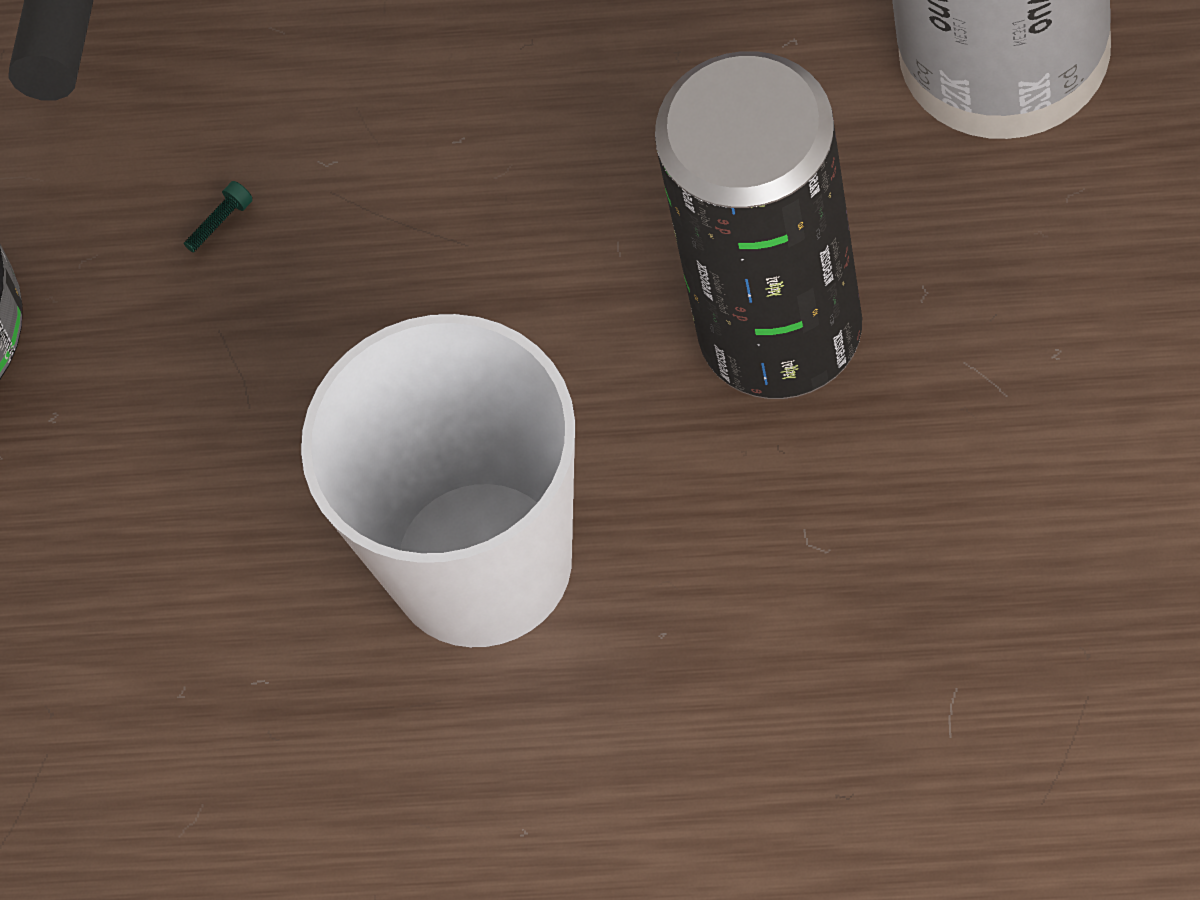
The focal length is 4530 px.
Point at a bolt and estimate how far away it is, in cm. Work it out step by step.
Position in the image: (222, 211)
Edges: (189, 250), (244, 187)
Span in the image = √((244 - 189)² + (250 - 187)²) = 84 px
True span ≈ 2.8 cm
Distance = focal length × true span / span in the image = 4530 × 2.8 / 84 = 151.0 cm
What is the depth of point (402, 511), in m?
1.431
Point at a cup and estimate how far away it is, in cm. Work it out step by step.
Position in the image: (450, 473)
Edges: (305, 476), (573, 483)
Span in the image = √((573 - 305)² + (483 - 476)²) = 268 px
True span ≈ 8.0 cm
Distance = focal length × true span / span in the image = 4530 × 8.0 / 268 = 135.2 cm
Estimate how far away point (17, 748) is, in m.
1.424
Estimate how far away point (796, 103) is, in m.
1.338
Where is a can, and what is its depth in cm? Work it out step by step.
Position in the image: (761, 222)
Edges: (676, 238), (846, 212)
Span in the image = √((846 - 676)² + (238 - 212)²) = 172 px
True span ≈ 5.2 cm
Distance = focal length × true span / span in the image = 4530 × 5.2 / 172 = 137.0 cm
